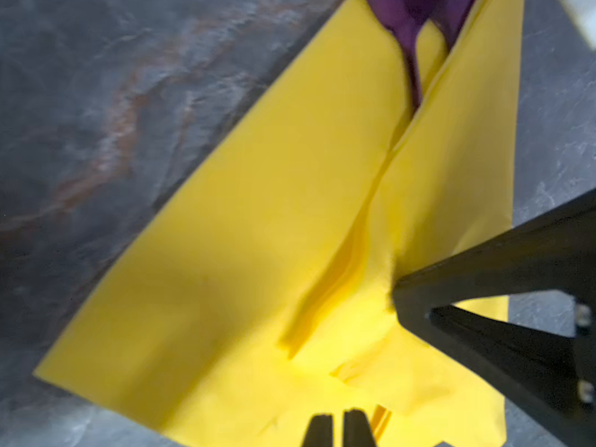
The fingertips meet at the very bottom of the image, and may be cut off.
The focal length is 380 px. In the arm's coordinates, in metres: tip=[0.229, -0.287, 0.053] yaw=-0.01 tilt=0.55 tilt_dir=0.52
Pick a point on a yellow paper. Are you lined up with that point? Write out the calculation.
Yellow paper: pixel (314, 208)
Going straight down, the gripper lands at: (275, 366)
Gap right in the image ≈ 0.015 m
Gap up in the image ≈ 0.048 m
Image right, in the arm's axes = (cos(yaw), sin(yaw)) = (cos(-0.01), sin(-0.01)) = (1.000, -0.010)
Image up, in the arm's axes = (-sin(yaw), cos(yaw)) = (0.010, 1.000)
Move = gap right · image right + gap up · image up = 0.015 · (1.000, -0.010) + 0.048 · (0.010, 1.000) = (0.015, 0.048) m
Goal = tip + move = (0.229, -0.287) + (0.015, 0.048) = (0.244, -0.239) m
Distance to move = √(0.015² + 0.048²) = 0.050 m
Lined up (within 0.02 m)? 0.050 ≥ 0.02, so no
